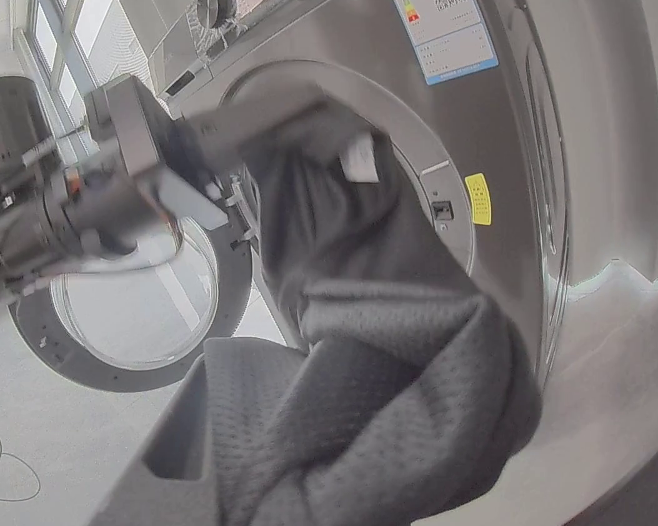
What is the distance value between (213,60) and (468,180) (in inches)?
14.68

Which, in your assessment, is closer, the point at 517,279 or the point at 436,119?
the point at 436,119

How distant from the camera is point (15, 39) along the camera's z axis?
1923 millimetres

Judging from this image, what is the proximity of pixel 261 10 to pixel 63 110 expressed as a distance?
12.962 ft

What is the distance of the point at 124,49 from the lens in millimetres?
1503

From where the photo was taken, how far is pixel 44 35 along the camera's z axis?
1.881m

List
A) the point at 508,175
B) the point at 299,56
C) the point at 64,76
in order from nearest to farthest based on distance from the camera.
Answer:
the point at 508,175
the point at 299,56
the point at 64,76

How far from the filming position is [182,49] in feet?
1.320

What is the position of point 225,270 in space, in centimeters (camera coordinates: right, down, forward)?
(-19.2, 1.9, 59.6)

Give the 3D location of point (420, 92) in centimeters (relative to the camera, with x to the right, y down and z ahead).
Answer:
(9.3, -15.3, 28.1)

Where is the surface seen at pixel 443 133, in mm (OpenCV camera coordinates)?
(114, -117, 297)

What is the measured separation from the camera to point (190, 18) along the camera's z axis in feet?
1.171

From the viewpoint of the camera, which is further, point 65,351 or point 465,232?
point 65,351

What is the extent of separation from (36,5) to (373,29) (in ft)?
12.488

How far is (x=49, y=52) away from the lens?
2.049 meters

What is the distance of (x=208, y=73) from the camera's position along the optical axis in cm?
41.0

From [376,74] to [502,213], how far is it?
18.3 cm

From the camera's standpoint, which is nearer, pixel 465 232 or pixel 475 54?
pixel 475 54

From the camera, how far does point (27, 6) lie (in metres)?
1.653

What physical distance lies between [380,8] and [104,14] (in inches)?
90.57

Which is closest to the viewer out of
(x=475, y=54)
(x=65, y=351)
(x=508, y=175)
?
(x=475, y=54)

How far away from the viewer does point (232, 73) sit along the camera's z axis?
15.29 inches

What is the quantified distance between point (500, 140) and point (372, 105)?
13.2 cm
